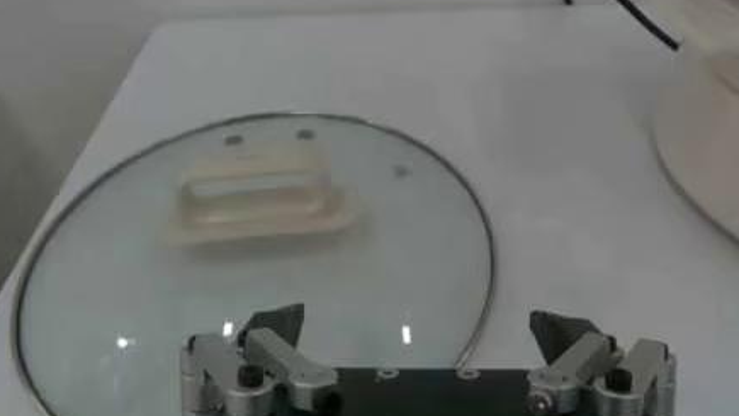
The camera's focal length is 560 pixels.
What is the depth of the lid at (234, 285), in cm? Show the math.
Physical span ≈ 27.9 cm
Endpoints: (24, 378), (466, 184)
Apparent span = √((466 − 24)² + (378 − 184)²) = 483 px
Depth = focal length × physical span / apparent span = 560 × 27.9 / 483 = 32.3 cm
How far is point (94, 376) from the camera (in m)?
0.279
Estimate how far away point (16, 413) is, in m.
0.270
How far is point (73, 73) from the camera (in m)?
0.632
